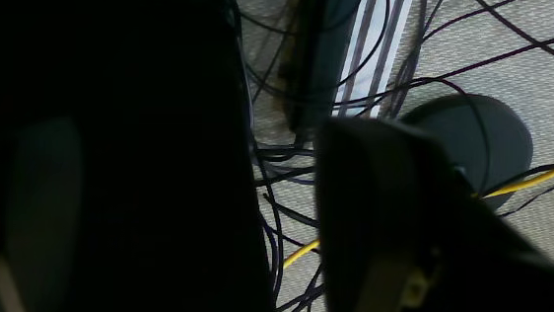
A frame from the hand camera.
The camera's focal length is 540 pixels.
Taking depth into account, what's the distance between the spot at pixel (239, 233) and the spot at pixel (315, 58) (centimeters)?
37.1
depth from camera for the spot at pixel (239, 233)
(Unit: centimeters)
28.8
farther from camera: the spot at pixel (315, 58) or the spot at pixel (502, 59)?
spot at pixel (502, 59)
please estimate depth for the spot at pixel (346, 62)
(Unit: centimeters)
64.9
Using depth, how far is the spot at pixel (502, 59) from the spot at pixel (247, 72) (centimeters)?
34.0
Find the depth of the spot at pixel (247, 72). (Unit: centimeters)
66.9
